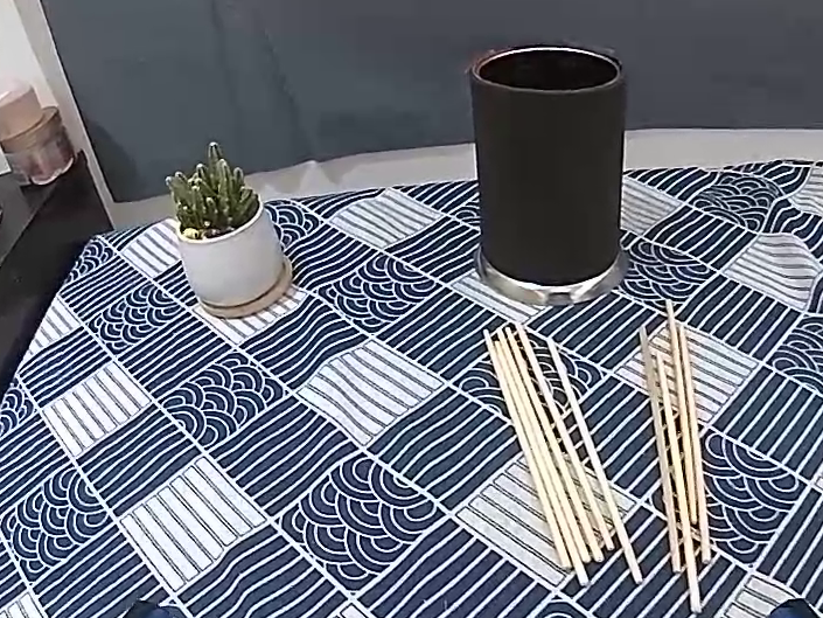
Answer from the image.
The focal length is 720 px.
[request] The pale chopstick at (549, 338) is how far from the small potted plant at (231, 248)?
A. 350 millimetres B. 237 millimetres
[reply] B. 237 millimetres
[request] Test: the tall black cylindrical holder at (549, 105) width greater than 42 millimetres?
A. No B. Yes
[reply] B. Yes
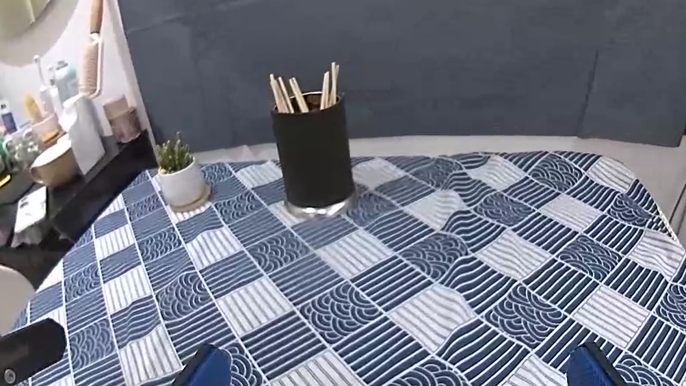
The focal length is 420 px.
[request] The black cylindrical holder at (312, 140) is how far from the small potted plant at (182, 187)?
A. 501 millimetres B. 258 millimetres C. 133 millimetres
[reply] B. 258 millimetres
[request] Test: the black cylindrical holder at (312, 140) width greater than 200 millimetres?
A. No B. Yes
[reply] A. No
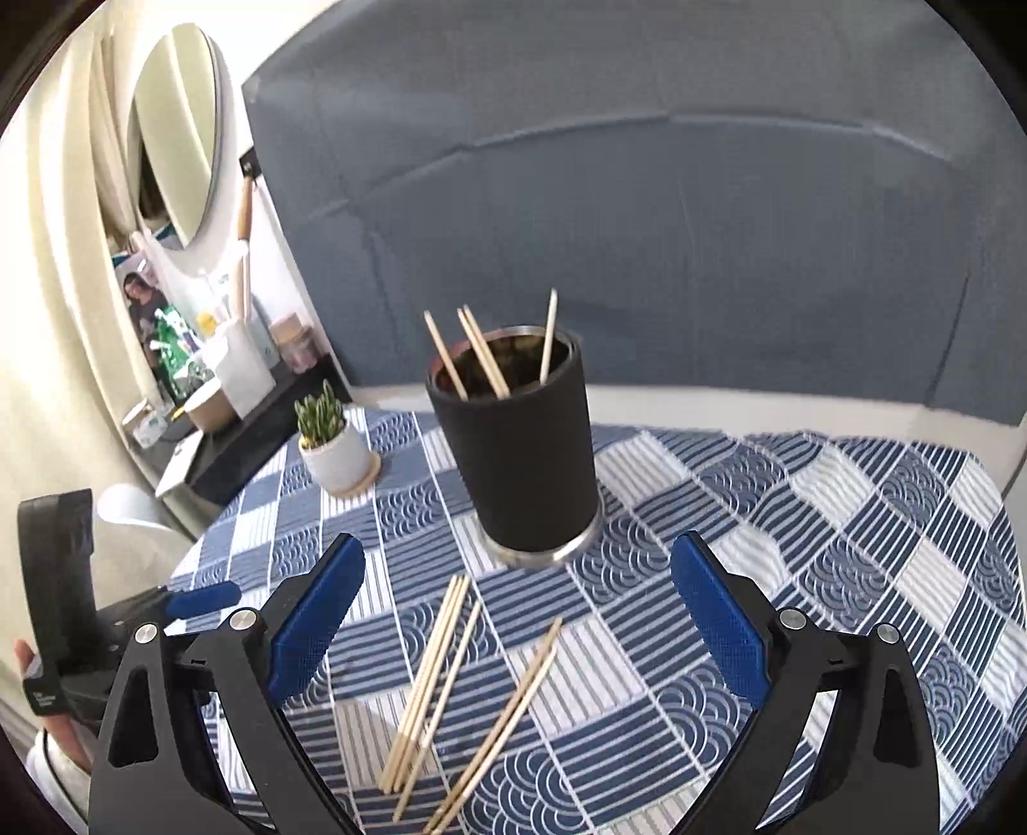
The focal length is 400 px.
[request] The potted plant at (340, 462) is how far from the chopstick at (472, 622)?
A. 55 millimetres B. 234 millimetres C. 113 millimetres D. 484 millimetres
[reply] B. 234 millimetres
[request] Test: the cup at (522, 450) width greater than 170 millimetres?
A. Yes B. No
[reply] B. No
